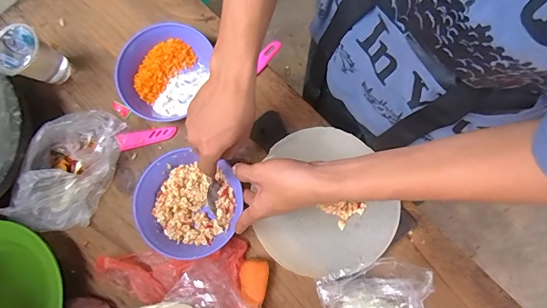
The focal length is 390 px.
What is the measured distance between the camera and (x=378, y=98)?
44.4 cm

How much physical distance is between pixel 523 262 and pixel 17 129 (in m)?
1.503

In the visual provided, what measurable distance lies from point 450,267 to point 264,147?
31.3 cm

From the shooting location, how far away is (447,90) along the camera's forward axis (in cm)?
35.6

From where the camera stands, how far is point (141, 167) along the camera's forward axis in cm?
60.7

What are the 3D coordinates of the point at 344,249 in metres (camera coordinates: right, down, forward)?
(0.098, 0.133, 0.539)

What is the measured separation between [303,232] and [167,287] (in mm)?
214

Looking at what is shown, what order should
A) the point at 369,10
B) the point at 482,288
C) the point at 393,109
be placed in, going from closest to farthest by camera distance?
the point at 369,10
the point at 393,109
the point at 482,288

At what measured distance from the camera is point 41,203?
55.8cm

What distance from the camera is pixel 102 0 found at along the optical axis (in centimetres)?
67.7

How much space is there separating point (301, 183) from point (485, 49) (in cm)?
20.8

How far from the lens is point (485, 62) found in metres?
0.242

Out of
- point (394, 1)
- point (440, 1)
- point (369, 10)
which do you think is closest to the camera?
point (440, 1)

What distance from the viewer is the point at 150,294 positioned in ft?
1.838

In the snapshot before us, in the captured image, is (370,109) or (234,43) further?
(370,109)

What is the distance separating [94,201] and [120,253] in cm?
9.0

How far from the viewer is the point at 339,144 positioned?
0.548 metres

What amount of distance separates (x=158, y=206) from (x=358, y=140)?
0.303 metres

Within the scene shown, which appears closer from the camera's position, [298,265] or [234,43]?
[234,43]

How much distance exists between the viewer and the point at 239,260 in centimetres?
54.4

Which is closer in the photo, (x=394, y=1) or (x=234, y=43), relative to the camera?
(x=394, y=1)

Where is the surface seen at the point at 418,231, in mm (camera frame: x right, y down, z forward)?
(208, 110, 554)

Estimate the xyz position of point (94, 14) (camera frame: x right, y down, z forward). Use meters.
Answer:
(-0.306, -0.239, 0.674)
